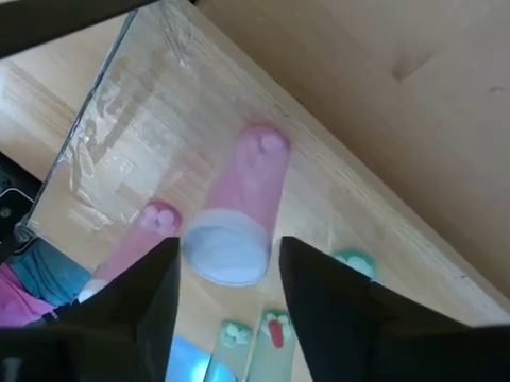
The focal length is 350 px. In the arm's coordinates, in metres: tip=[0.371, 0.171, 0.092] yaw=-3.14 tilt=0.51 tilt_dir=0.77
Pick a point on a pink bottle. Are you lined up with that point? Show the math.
Pink bottle: at (231, 239)
Spot straight below the gripper: (239, 248)
Error right in the image ≈ -0.002 m
Error up in the image ≈ 0.007 m
Image right, in the arm's axes = (cos(yaw), sin(yaw)) = (cos(-3.14), sin(-3.14)) = (-1.000, -0.002)
Image up, in the arm's axes = (-sin(yaw), cos(yaw)) = (0.002, -1.000)
Move = error right × image right + error up × image up = -0.002 × (-1.000, -0.002) + 0.007 × (0.002, -1.000) = (0.002, -0.007) m
Goal = tip + move = (0.371, 0.171) + (0.002, -0.007) = (0.373, 0.164) m
Length of the move = √(0.002² + (-0.007)²) = 0.007 m
Lined up (within 0.02 m)? 0.007 < 0.02, so yes
